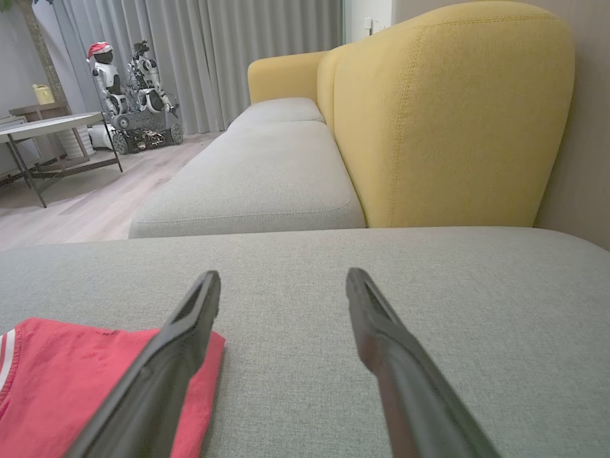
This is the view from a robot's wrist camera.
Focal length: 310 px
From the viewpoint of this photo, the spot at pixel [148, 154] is 2.97 m away.
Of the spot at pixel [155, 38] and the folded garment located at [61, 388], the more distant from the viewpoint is the spot at pixel [155, 38].
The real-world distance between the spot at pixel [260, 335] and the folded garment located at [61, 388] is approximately 0.17 m.
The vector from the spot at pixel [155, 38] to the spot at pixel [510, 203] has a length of 3.93 m.
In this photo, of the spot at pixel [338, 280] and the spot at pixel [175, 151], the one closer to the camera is the spot at pixel [338, 280].
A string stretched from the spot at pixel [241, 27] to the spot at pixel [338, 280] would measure 3.81 m.
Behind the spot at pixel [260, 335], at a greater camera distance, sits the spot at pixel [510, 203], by 0.32 m.
